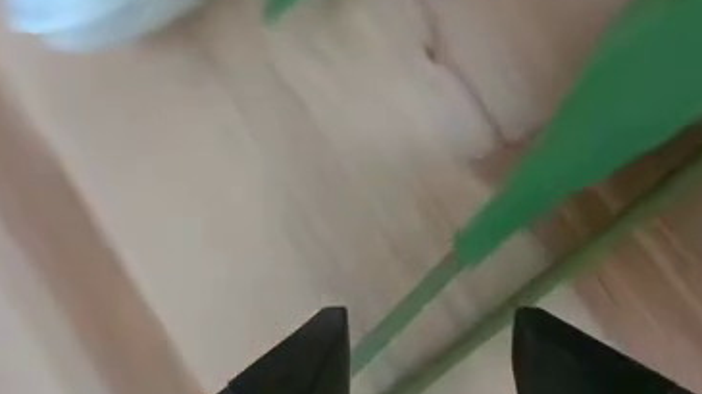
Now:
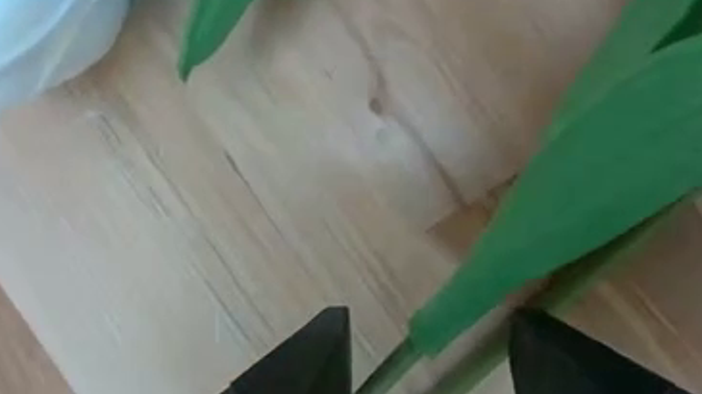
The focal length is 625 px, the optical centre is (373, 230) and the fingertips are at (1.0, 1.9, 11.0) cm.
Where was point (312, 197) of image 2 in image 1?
[373, 138]
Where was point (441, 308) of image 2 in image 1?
[479, 228]
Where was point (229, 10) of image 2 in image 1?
out of view
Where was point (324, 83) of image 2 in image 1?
[387, 34]
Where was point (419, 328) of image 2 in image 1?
[460, 245]
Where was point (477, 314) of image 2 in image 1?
[512, 230]
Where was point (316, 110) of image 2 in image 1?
[379, 58]
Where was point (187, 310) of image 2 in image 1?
[265, 248]
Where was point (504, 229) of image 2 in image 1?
[541, 156]
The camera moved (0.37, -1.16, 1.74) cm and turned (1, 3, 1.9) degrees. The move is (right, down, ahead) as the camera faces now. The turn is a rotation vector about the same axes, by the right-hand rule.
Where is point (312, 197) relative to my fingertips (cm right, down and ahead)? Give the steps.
Same point in image 1: (373, 138)
Lens distortion: small
Corrected for the turn = (373, 138) rotated by (-1, -3, -1.9) degrees = (337, 150)
Parallax in y = 150 - 197 = -47 px
Pixels from centre = 150 - 230 = -80 px
Depth = (focal length * move down - pixels from centre * move ahead) / parallax = (625 * (-1.16) - (-80) * 1.74) / (-47) = (-725 - (-139.2)) / (-47) = -585.8 / (-47) = 12.5 cm
Right of the camera = (x - centre x) * depth / focal length = (312 - 373) * 12.5 / 625 = -1.2 cm
Down from the camera = (y - centre y) * depth / focal length = (197 - 230) * 12.5 / 625 = -0.7 cm
Offset = (right, down, depth) - fingertips = (-1.2, -0.7, 12.5) - (1.0, 1.9, 11.0) = (-2.2, -2.6, 1.5) cm
Would the fingertips close on that exact spot? no
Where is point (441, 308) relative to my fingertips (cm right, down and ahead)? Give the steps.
Same point in image 1: (479, 228)
Lens distortion: small
Corrected for the turn = (479, 228) rotated by (-1, -3, -1.9) degrees = (446, 236)
Parallax in y = 236 - 308 = -72 px
Pixels from centre = 236 - 230 = 6 px
Depth = (focal length * move down - pixels from centre * move ahead) / parallax = (625 * (-1.16) - 6 * 1.74) / (-72) = (-725 - 10.44) / (-72) = -735.44 / (-72) = 10.2 cm
Right of the camera = (x - centre x) * depth / focal length = (441 - 373) * 10.2 / 625 = 1.1 cm
Down from the camera = (y - centre y) * depth / focal length = (308 - 230) * 10.2 / 625 = 1.3 cm
Offset = (right, down, depth) - fingertips = (1.1, 1.3, 10.2) - (1.0, 1.9, 11.0) = (0.1, -0.6, -0.8) cm
Would the fingertips close on that exact spot? yes
